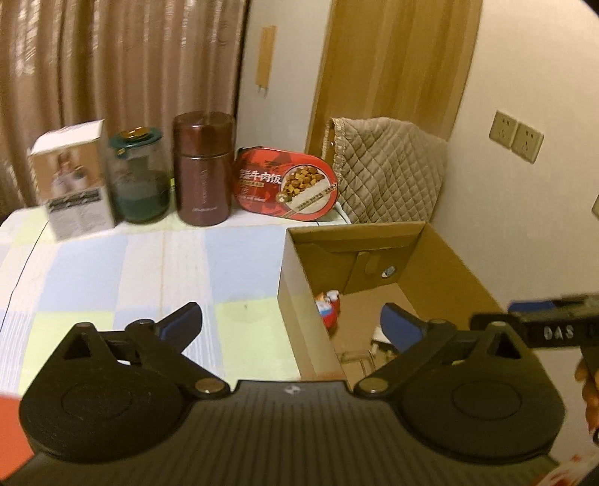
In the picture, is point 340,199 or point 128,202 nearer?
point 128,202

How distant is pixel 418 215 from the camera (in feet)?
2.579

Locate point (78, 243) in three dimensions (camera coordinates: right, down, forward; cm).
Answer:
(-39.0, 0.9, 40.3)

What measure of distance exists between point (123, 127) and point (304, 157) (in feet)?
3.645

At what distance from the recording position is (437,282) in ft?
1.169

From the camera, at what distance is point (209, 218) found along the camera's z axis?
493mm

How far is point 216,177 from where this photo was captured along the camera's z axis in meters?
0.462

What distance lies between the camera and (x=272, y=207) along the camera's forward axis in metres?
0.547

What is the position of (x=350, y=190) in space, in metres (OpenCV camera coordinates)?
(0.138, -0.114, 0.653)

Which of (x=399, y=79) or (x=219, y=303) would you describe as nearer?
(x=219, y=303)

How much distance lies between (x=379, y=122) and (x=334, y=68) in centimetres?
16.7

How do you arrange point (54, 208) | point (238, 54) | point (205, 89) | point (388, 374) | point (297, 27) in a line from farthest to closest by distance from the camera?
point (205, 89), point (238, 54), point (297, 27), point (54, 208), point (388, 374)

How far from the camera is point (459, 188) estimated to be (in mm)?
774

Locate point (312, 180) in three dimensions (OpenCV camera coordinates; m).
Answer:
(0.037, -0.109, 0.520)

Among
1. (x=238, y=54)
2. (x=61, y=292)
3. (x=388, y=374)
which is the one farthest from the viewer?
(x=238, y=54)

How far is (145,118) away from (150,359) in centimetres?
134.3

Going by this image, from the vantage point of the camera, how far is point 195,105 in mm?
1169

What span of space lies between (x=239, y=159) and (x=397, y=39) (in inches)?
18.72

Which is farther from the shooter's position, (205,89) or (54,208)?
(205,89)

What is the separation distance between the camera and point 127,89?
3.291ft

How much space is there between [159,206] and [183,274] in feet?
0.534

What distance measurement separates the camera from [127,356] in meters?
0.078

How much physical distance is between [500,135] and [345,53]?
0.496 meters
